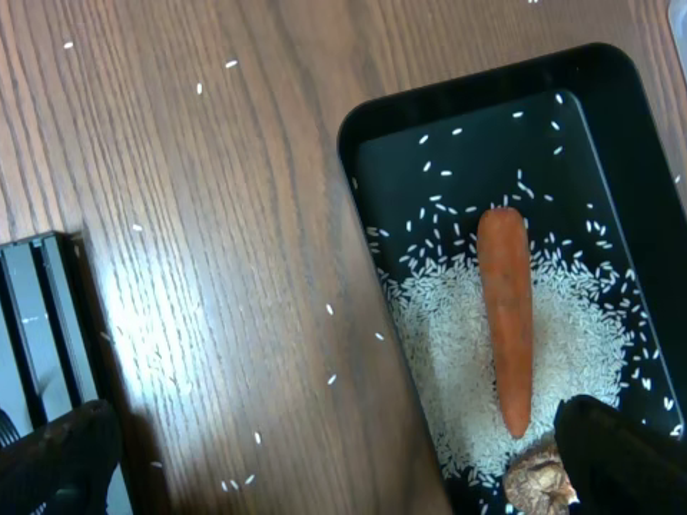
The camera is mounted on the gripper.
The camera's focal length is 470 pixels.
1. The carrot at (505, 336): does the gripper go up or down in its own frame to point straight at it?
down
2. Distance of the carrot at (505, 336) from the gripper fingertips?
19.8cm
